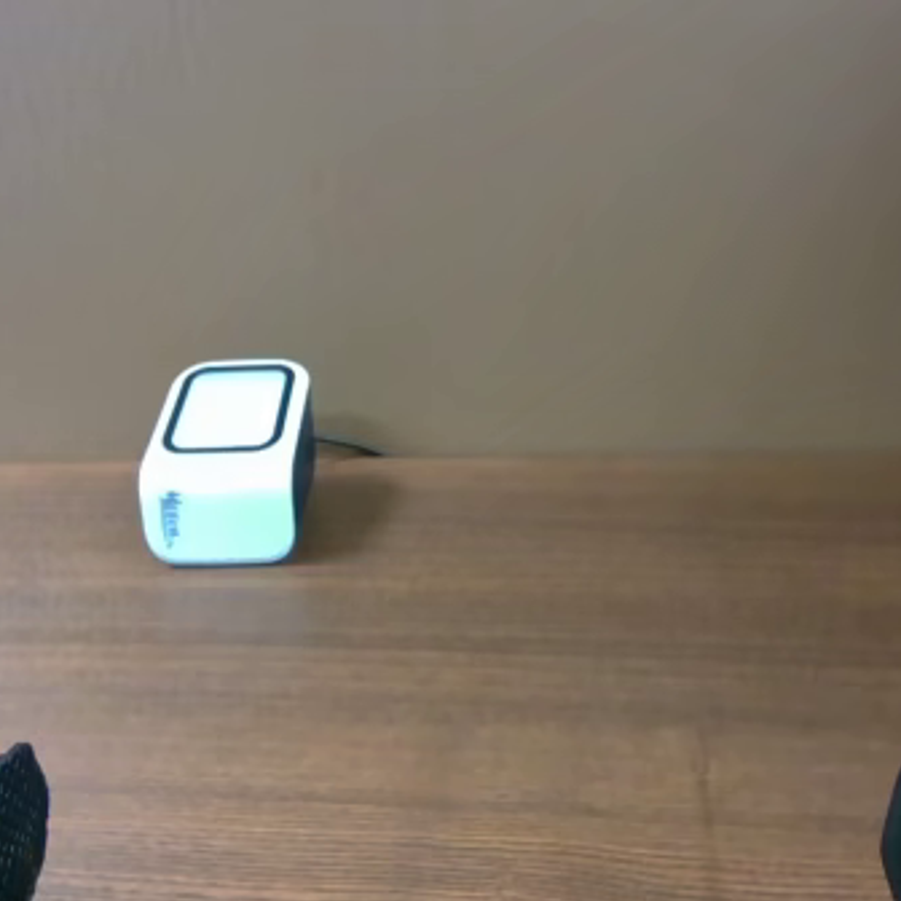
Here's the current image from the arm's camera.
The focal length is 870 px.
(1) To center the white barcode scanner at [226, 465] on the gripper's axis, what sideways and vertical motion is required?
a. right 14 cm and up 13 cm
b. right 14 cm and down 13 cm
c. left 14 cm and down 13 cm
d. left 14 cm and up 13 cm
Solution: c
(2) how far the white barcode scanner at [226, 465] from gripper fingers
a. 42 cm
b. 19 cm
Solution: a
